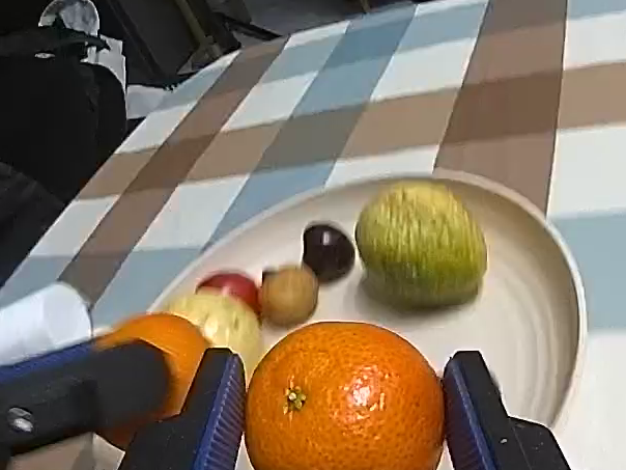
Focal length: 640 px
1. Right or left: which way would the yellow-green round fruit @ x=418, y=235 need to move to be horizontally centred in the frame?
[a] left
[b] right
a
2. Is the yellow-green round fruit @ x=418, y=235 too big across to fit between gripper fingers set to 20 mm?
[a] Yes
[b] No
a
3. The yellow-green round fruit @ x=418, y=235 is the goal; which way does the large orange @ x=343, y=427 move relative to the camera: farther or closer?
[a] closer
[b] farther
b
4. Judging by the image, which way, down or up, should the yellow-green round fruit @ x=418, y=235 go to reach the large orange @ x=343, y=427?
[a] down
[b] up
a
